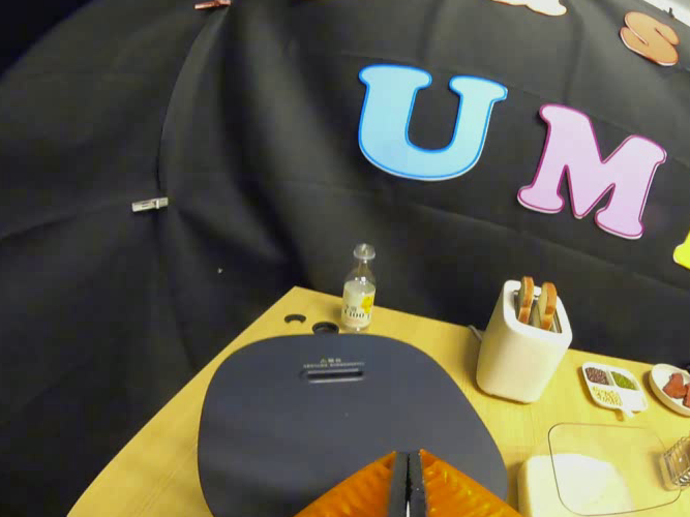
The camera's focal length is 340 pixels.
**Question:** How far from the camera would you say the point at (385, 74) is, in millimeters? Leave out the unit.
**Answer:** 644

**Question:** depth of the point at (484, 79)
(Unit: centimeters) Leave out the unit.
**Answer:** 58.9

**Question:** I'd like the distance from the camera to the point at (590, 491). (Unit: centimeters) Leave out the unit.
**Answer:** 23.7

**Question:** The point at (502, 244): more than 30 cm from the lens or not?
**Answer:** Yes.

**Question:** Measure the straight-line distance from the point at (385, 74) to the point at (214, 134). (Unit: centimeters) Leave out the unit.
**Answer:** 44.2

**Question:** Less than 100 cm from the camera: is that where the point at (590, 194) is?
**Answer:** Yes.

